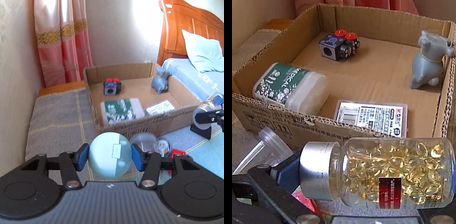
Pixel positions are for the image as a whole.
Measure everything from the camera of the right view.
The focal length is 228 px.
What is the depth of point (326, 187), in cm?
11.0
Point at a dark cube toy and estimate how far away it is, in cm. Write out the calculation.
Position in the image: (338, 46)
Opposite edges: (321, 54), (357, 36)
Apparent size = sqrt((357 - 321)^2 + (54 - 36)^2) = 40 px
True size ≈ 6.5 cm
Depth = focal length * true size / apparent size = 228 * 6.5 / 40 = 37.0 cm
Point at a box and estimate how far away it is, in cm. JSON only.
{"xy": [277, 119], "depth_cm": 22.0}
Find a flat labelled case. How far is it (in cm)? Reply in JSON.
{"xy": [373, 116], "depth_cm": 26.7}
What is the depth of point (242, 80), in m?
0.254
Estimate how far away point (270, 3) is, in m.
0.491
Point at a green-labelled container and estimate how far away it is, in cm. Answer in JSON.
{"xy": [289, 85], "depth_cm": 25.8}
